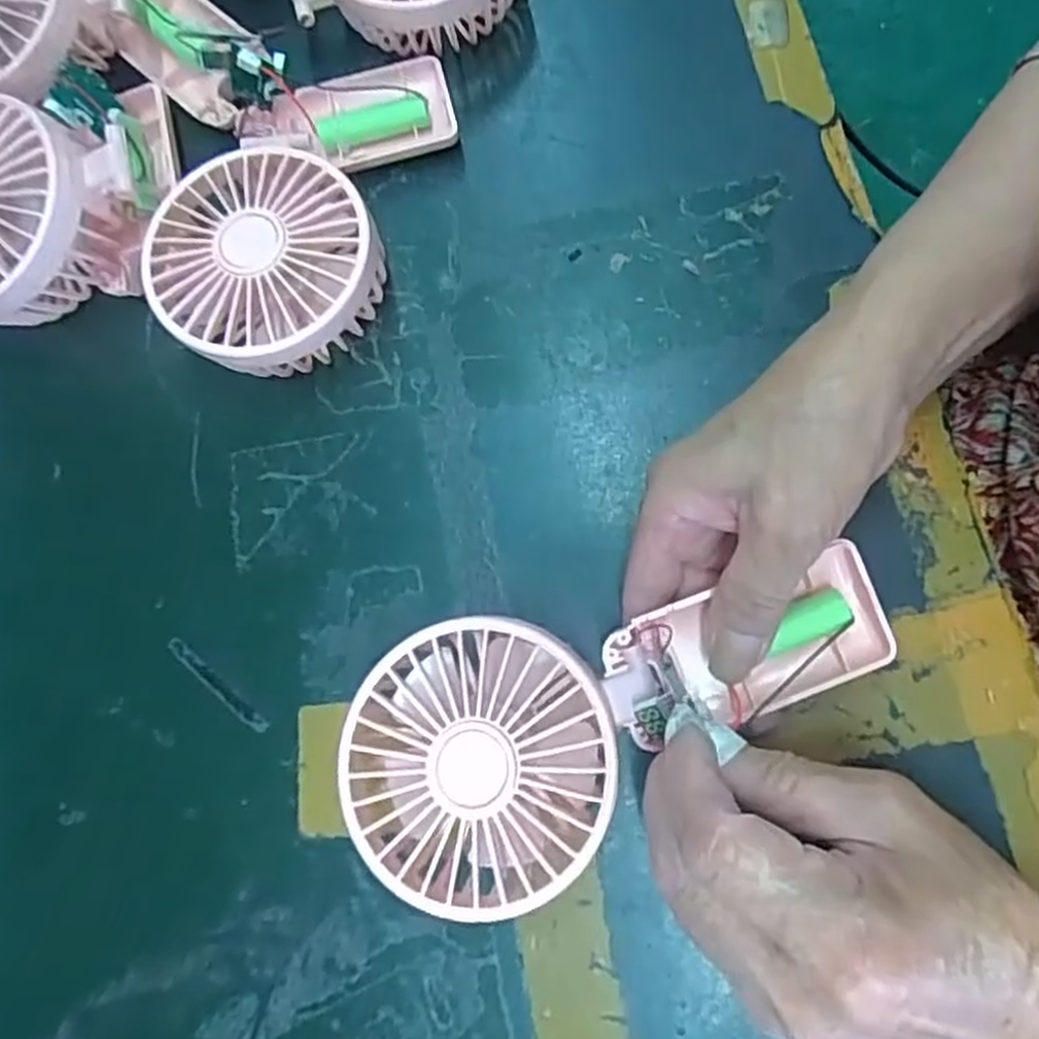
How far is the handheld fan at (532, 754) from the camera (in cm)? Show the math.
Edge pixels: (373, 874), (851, 541)
Actual size ≈ 19.4 cm
Size in pixels = sqrt((851 - 373)^2 + (874 - 541)^2) = 583 px
Focal length ≈ 790 px
Distance = focal length * actual size / size in pixels = 790 * 19.4 / 583 = 26.3 cm
